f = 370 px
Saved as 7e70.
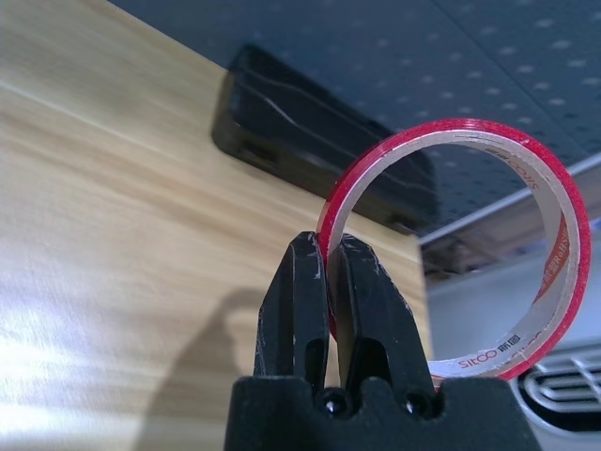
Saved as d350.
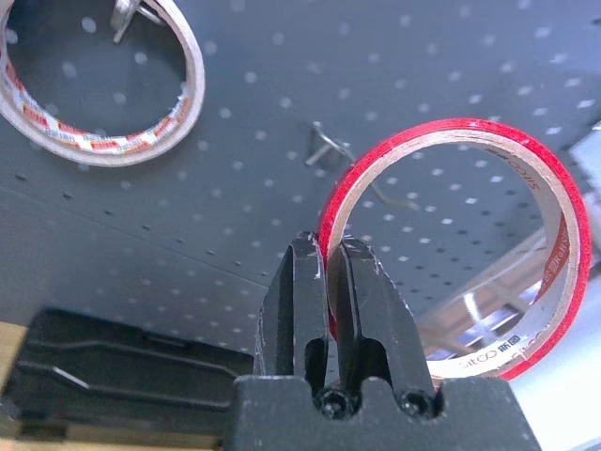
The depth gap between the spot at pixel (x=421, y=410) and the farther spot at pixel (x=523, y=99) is one hundred seventy-eight millimetres.
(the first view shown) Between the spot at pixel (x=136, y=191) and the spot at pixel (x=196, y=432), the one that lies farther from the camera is the spot at pixel (x=136, y=191).
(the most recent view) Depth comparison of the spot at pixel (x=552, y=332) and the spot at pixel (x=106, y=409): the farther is the spot at pixel (x=106, y=409).
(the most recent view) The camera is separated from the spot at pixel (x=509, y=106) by two hundred forty-four millimetres.
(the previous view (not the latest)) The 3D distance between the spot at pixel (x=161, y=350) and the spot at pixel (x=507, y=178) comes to three hundred sixty-one millimetres.
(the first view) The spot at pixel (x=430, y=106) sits three hundred four millimetres from the camera.
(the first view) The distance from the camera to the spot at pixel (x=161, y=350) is one hundred seventy-two millimetres.
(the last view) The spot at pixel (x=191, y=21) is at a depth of one hundred eighty millimetres.
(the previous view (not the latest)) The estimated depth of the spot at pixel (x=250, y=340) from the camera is two hundred millimetres.
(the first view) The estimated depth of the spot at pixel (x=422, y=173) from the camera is three hundred twenty millimetres.
